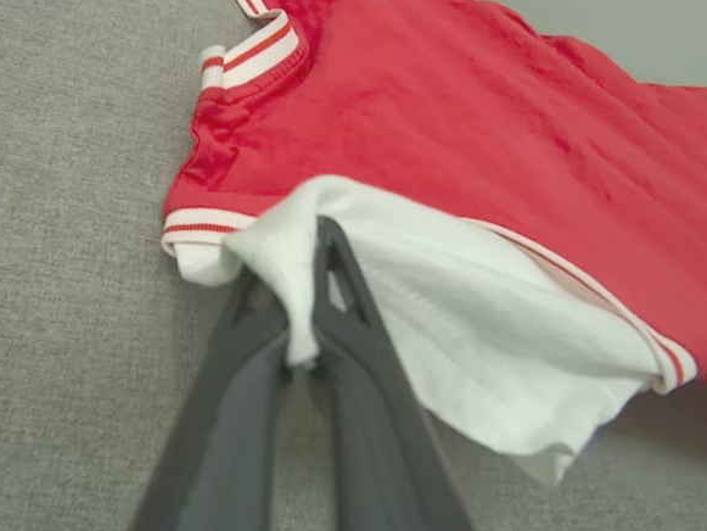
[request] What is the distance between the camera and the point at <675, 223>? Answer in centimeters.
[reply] Roughly 32.1 centimeters
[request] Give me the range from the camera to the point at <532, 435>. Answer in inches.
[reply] Roughly 5.5 inches
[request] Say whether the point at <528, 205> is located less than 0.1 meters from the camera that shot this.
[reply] No
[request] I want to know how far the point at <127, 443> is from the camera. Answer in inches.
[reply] Roughly 5.8 inches
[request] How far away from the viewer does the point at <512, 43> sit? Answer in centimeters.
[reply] Roughly 39.1 centimeters
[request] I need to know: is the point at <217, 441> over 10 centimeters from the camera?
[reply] No
